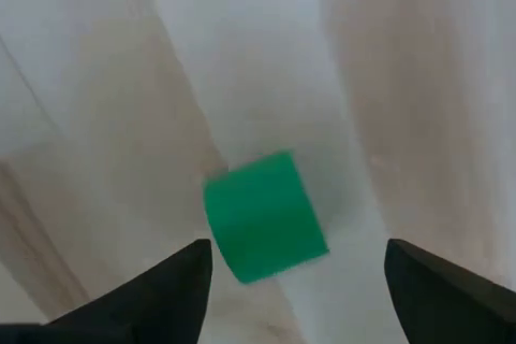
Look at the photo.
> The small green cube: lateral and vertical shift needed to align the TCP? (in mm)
12 millimeters to the left, 15 millimeters up
